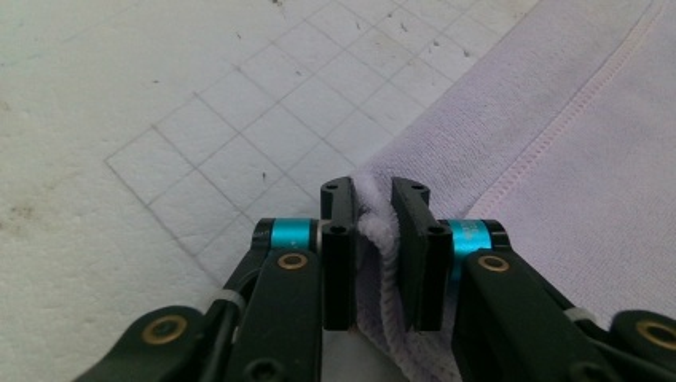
[INFO] the surface at (99, 257)/the surface at (512, 77) farther from lens: surface at (512, 77)
[INFO] distance from the surface at (550, 147) to the surface at (512, 77) (millimetres): 36
[INFO] Euclidean the surface at (617, 247)–the surface at (188, 93) (millimetres): 154
[INFO] camera depth of the surface at (550, 147) (millimetres): 126
[INFO] nearer the camera, the surface at (106, 223) or the surface at (96, 89): surface at (106, 223)
[INFO] real distance the surface at (99, 257) to the surface at (106, 223) (millimetres): 11
